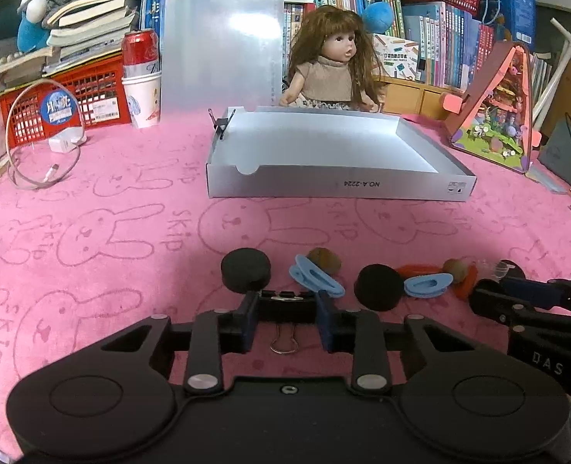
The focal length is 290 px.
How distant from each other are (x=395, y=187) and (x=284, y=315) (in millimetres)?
199

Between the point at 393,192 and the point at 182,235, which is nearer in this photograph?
the point at 182,235

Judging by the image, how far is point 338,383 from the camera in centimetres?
6.1

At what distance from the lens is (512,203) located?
0.32m

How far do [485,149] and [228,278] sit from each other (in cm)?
52.7

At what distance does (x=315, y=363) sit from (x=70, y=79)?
65.2 centimetres

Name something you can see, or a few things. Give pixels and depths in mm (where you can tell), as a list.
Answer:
- black metal binder clip (283,299)
- table (117,217): 242 mm

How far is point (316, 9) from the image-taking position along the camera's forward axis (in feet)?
1.32

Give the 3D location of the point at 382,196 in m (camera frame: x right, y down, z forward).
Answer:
(0.101, -0.037, 0.287)

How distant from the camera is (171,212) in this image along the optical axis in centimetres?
25.2

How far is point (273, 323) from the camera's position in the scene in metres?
0.17

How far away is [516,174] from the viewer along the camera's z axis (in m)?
0.42

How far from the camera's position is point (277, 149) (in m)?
0.37

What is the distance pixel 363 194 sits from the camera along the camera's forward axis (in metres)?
0.28

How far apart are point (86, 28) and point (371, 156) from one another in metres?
0.58

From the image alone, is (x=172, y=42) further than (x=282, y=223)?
Yes

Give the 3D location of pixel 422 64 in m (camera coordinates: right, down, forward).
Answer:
(0.320, -0.390, 0.534)

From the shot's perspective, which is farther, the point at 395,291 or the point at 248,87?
the point at 248,87
